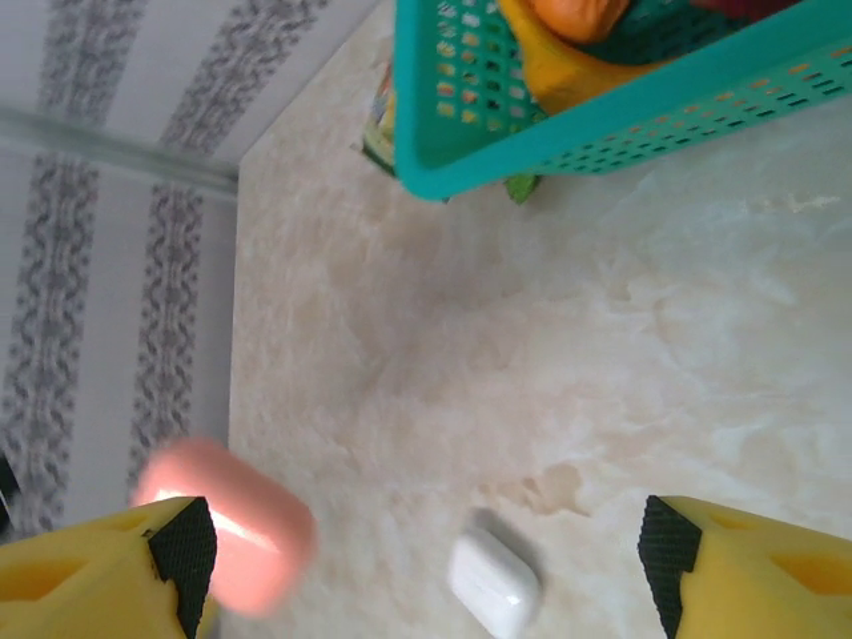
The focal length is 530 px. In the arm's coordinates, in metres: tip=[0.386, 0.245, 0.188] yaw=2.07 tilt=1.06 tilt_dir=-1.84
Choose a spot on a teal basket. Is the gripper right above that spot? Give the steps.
Teal basket: pixel (738, 76)
Going straight down, the gripper lands at: (788, 470)
Gap right in the image ≈ 0.035 m (measured in the arm's xy plane; from this camera angle, the point appears left of the landing spot)
Gap up in the image ≈ 0.103 m
Image right, in the arm's axes = (cos(yaw), sin(yaw)) = (cos(2.07), sin(2.07)) = (-0.479, 0.878)
Image up, in the arm's axes = (-sin(yaw), cos(yaw)) = (-0.878, -0.479)
Move = gap right × image right + gap up × image up = 0.035 × (-0.479, 0.878) + 0.103 × (-0.878, -0.479) = (-0.107, -0.019) m
Goal = tip + move = (0.386, 0.245) + (-0.107, -0.019) = (0.279, 0.226) m
Distance to move = √((-0.107)² + (-0.019)²) = 0.109 m
Lined up (within 0.02 m)? 0.109 ≥ 0.02, so no
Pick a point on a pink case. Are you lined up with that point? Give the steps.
Pink case: pixel (264, 526)
Going straight down, the gripper lands at: (788, 470)
Gap right in the image ≈ -0.085 m
Gap up in the image ≈ -0.013 m
Image right, in the arm's axes = (cos(yaw), sin(yaw)) = (cos(2.07), sin(2.07)) = (-0.479, 0.878)
Image up, in the arm's axes = (-sin(yaw), cos(yaw)) = (-0.878, -0.479)
Move = gap right × image right + gap up × image up = -0.085 × (-0.479, 0.878) + (-0.013) × (-0.878, -0.479) = (0.052, -0.068) m
Goal = tip + move = (0.386, 0.245) + (0.052, -0.068) = (0.438, 0.177) m
Distance to move = √(0.052² + (-0.068)²) = 0.086 m
Lined up (within 0.02 m)? 0.086 ≥ 0.02, so no
